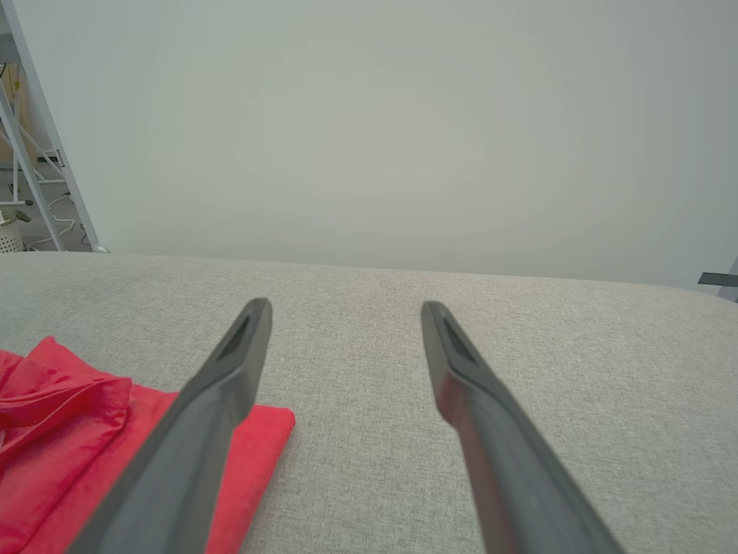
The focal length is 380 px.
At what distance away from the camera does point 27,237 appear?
1.485 meters

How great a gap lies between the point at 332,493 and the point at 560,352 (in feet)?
0.711

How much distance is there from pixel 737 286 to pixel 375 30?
25.71 inches

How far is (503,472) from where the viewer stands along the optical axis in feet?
0.217

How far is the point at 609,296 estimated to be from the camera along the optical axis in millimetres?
416

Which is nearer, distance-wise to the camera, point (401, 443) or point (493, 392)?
point (493, 392)

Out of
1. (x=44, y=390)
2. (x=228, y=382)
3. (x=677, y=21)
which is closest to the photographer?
(x=228, y=382)

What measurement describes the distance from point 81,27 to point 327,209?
0.513 metres

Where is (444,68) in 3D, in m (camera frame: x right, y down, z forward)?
(0.102, -0.281, 0.517)

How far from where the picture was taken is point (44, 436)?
189 millimetres

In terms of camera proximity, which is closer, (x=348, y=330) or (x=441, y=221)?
(x=348, y=330)

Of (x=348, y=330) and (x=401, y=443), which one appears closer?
(x=401, y=443)

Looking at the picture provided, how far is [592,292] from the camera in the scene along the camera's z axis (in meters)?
0.426

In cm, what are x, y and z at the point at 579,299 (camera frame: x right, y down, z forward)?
(21.4, 2.3, 40.6)

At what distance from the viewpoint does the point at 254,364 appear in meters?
0.087

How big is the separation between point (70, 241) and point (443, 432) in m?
1.804

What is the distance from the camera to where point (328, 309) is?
36.6cm

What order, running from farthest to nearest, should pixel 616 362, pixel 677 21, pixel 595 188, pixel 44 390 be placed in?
pixel 595 188
pixel 677 21
pixel 616 362
pixel 44 390

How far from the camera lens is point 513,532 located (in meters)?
0.060

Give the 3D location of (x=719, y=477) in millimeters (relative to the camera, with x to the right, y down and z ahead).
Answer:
(204, 116, 228)

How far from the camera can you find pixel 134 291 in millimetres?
391

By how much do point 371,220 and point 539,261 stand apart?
27.6 cm

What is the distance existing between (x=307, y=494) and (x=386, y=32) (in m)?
0.544
